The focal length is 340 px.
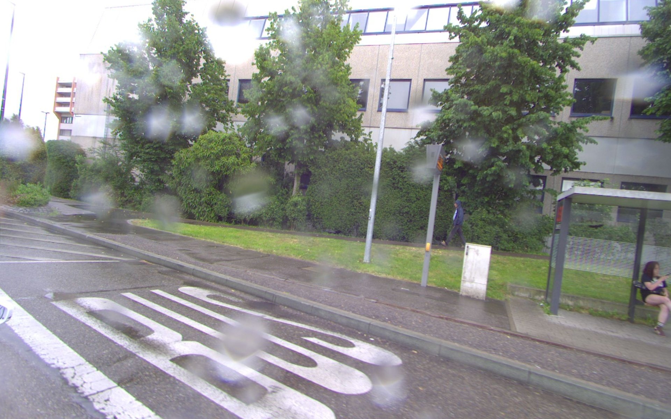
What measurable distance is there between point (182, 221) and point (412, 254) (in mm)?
11556

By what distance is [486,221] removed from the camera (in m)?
13.7

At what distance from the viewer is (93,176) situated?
72.7 feet

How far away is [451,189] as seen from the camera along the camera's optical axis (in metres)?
14.4

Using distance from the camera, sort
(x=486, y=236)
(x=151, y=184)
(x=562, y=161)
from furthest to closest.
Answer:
(x=151, y=184) → (x=486, y=236) → (x=562, y=161)

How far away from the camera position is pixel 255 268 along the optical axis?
8160 millimetres

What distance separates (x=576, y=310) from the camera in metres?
7.72

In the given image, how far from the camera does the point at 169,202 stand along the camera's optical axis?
18.6 metres

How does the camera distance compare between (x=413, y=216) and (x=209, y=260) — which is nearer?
(x=209, y=260)

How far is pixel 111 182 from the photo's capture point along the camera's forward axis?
21160 mm

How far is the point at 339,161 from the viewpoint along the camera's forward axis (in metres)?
15.7

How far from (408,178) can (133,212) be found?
15152 mm

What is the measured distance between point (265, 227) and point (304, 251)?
622 cm

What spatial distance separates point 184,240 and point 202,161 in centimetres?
703

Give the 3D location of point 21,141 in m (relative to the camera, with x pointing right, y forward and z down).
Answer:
(-13.40, 14.62, -3.14)

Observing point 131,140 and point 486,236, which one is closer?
point 486,236

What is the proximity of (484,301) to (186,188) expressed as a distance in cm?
1554

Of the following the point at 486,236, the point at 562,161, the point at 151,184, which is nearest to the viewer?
the point at 562,161

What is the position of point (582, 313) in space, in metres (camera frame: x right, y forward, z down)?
(5.45, 7.64, 2.01)

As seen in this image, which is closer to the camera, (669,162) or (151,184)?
(669,162)

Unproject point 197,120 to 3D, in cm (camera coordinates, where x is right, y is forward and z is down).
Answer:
(-759, 1876, -512)

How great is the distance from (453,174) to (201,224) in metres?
11.8

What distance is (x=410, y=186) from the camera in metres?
14.7
